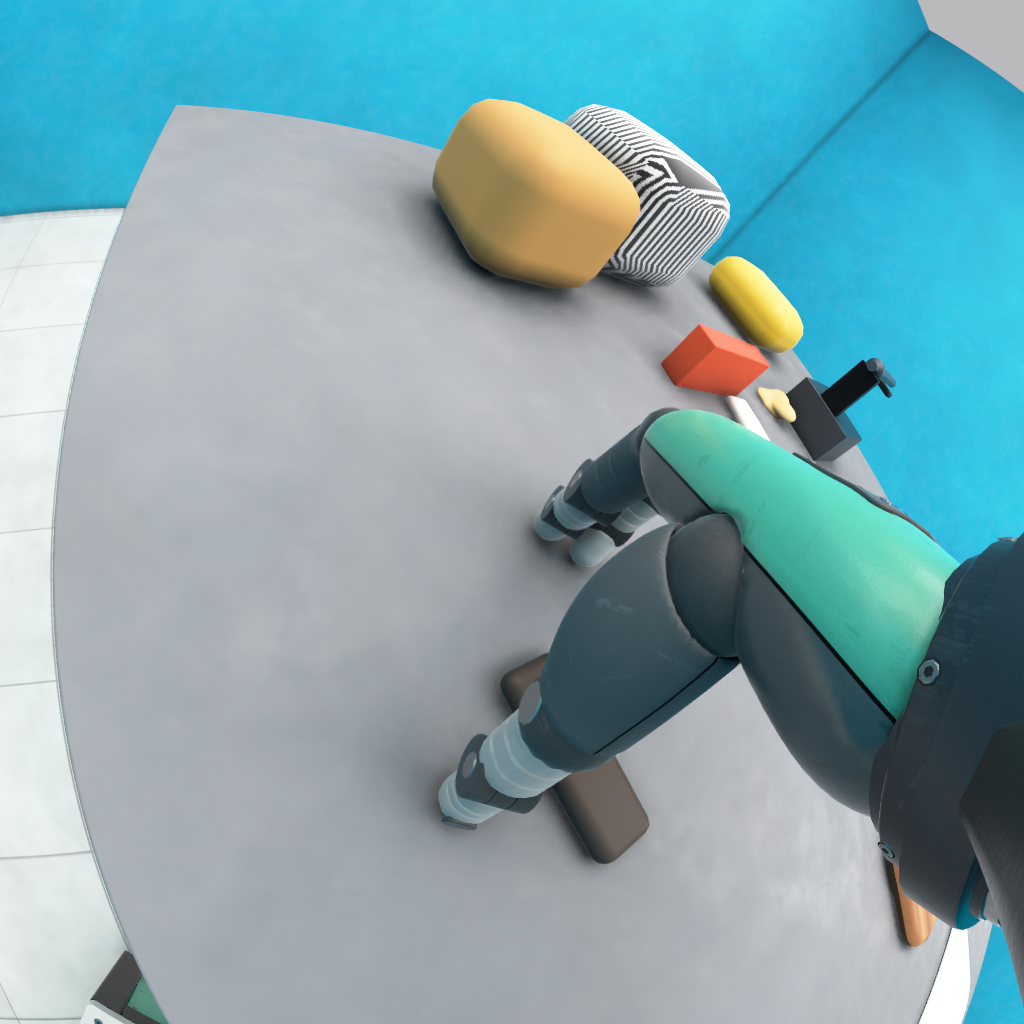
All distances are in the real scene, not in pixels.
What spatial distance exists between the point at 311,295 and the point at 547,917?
0.352 meters

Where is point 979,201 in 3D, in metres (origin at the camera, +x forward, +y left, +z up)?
(1.239, -2.164, 1.437)

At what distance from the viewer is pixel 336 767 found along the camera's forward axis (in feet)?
0.515

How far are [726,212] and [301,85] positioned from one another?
58.72 inches

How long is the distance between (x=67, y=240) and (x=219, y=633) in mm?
1754

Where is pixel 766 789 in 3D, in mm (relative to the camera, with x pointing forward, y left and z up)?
(251, -160, -174)

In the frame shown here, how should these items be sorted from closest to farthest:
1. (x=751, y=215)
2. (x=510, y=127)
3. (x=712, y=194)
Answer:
(x=510, y=127), (x=712, y=194), (x=751, y=215)

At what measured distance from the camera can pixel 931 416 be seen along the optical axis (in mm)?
1693

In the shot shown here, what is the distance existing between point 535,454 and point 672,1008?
1.058ft

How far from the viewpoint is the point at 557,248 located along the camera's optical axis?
35.4cm

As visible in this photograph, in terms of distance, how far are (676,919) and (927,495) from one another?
243.8 centimetres

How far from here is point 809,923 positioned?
0.208 meters

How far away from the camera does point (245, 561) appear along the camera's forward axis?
179mm

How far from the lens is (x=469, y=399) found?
0.293 metres

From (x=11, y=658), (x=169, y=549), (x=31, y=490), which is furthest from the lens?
(x=31, y=490)

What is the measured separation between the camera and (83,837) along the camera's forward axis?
0.467 m

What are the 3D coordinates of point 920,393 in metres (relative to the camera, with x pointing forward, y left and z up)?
(1.723, -1.896, 0.550)

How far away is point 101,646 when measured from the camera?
0.432ft

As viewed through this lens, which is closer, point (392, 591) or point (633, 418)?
point (392, 591)

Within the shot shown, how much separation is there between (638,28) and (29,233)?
221.7 cm

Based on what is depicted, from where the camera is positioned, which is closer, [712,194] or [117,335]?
[117,335]

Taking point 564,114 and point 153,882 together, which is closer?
point 153,882

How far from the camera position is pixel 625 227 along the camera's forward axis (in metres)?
0.357
